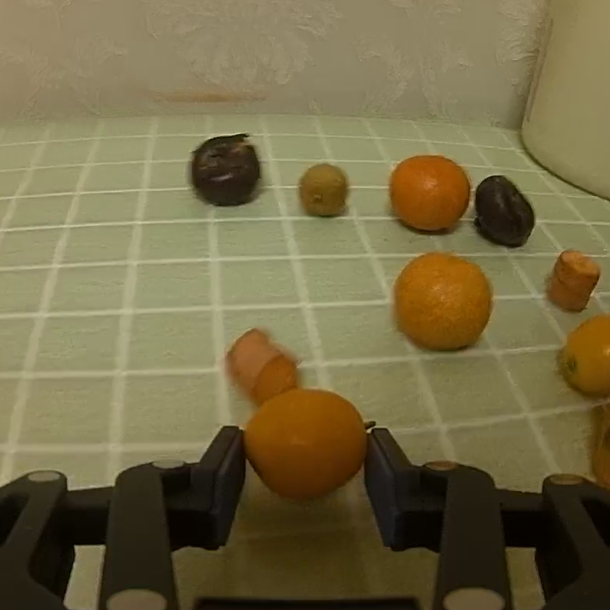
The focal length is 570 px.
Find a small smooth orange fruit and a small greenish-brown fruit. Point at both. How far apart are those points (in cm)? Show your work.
Small smooth orange fruit: at (306, 444), depth ≈ 13.7 cm
Small greenish-brown fruit: at (323, 184), depth ≈ 28.0 cm
Offset across the image ≈ 9.5 cm
Depth offset = 28.0 - 13.7 = 14.3 cm
Straight-line distance = √(offset across the image² + depth offset²) = √(9.5² + 14.3²) = 17.2 cm
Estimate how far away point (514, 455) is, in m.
0.19
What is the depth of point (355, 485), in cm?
17.4
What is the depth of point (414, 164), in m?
0.28
